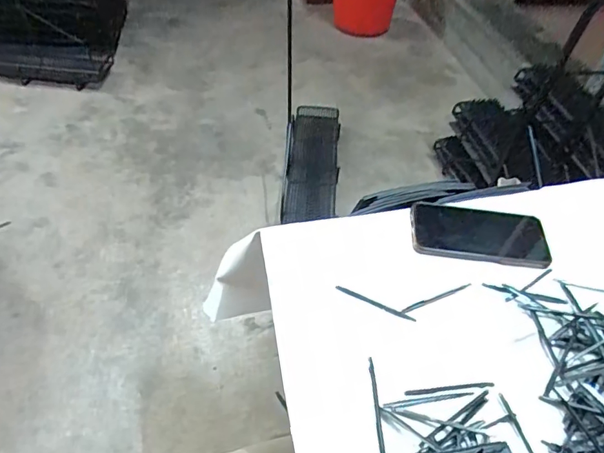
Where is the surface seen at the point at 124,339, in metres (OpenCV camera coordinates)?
(-0.428, 0.272, 1.103)

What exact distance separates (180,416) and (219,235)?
542 mm

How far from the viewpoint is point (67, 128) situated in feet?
5.178

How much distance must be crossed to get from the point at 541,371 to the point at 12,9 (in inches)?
75.71

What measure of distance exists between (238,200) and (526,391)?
3.733 feet

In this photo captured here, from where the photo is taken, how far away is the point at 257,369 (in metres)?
1.070

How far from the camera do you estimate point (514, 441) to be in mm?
409

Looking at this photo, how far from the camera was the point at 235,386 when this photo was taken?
1044 mm

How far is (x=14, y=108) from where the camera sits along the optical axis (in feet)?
5.141

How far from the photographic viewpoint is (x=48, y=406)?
3.232 feet

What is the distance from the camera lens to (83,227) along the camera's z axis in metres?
1.327

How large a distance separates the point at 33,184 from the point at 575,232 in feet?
4.725

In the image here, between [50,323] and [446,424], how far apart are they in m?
1.011

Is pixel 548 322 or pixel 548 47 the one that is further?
pixel 548 47

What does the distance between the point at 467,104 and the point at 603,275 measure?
1.161m

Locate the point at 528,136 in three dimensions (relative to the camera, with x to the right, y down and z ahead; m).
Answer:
(0.643, -0.256, 1.298)

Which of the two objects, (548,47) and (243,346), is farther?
(548,47)

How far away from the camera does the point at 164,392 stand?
103.4 centimetres

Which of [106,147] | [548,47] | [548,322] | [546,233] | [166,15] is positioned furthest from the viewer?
[166,15]

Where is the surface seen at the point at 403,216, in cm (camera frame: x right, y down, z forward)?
(13.0, -1.3, 58.4)

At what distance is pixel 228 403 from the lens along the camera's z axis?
1013 millimetres

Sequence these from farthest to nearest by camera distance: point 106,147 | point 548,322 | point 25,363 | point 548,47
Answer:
1. point 548,47
2. point 106,147
3. point 25,363
4. point 548,322

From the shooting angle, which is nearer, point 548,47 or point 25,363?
point 25,363
